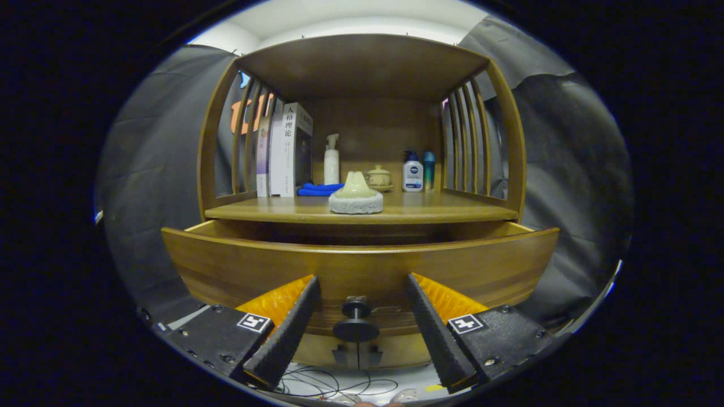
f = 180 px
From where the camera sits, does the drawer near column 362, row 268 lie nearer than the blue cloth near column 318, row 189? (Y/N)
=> Y
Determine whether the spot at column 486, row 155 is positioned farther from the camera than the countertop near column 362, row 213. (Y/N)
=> Y
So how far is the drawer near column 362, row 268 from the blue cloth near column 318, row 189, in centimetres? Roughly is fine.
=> About 32 cm apart.
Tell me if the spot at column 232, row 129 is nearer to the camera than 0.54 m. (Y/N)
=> N
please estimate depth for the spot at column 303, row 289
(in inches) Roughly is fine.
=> 5 in, roughly.
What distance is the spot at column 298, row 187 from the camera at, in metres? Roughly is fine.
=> Roughly 0.43 m.
